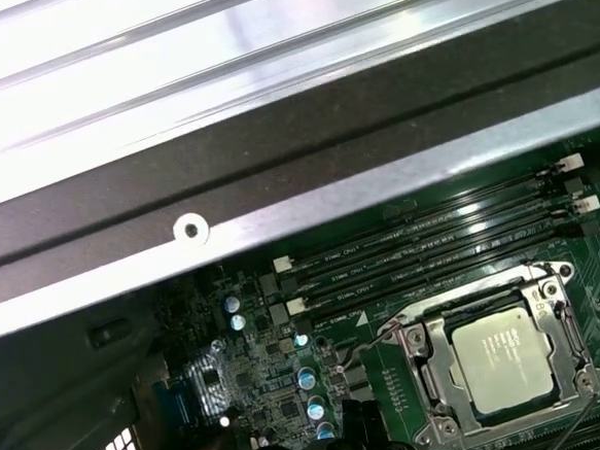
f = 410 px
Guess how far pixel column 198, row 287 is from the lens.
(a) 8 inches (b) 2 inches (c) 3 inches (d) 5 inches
(a) 8 inches
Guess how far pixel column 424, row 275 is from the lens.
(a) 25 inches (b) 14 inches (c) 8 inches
(c) 8 inches
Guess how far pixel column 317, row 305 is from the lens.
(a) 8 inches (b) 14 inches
(a) 8 inches
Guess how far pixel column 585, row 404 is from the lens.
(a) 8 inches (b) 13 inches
(a) 8 inches
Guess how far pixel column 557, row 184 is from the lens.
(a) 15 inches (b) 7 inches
(b) 7 inches
